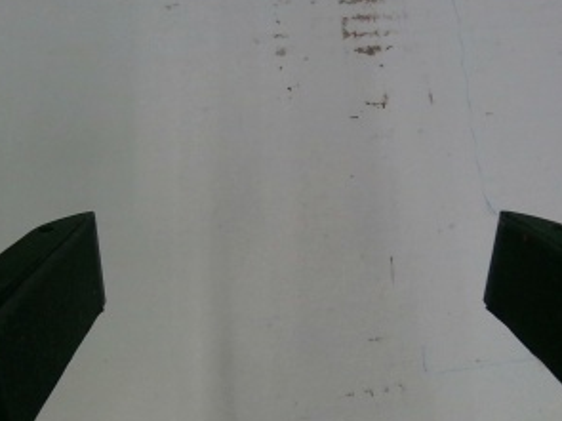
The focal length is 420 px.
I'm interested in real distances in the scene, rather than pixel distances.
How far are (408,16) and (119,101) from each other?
18.4cm

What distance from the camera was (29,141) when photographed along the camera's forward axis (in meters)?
0.21

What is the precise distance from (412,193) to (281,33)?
122mm

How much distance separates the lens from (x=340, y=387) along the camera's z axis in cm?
22.4

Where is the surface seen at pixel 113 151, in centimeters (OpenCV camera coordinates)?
(-9.0, -3.2, 21.7)

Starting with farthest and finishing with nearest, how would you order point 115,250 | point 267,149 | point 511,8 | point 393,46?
point 511,8
point 393,46
point 267,149
point 115,250

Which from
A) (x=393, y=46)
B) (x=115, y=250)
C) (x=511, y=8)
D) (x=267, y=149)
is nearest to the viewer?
(x=115, y=250)

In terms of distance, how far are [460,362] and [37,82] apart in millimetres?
279

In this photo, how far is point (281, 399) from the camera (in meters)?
0.22

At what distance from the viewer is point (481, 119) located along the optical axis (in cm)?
26.2

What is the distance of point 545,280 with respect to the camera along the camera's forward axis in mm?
82

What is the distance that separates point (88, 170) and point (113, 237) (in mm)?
38

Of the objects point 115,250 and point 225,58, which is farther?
point 225,58

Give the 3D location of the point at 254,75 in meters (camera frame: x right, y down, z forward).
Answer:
(-0.016, -0.078, 0.237)

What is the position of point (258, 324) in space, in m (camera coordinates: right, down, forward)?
(-0.012, 0.061, 0.221)

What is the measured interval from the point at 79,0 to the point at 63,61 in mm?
37

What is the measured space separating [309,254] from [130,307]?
9.9 cm

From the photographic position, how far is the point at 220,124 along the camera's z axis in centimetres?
23.0

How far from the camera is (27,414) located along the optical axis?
0.07 m

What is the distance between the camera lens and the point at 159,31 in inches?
9.04

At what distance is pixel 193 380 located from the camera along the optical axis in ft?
0.69
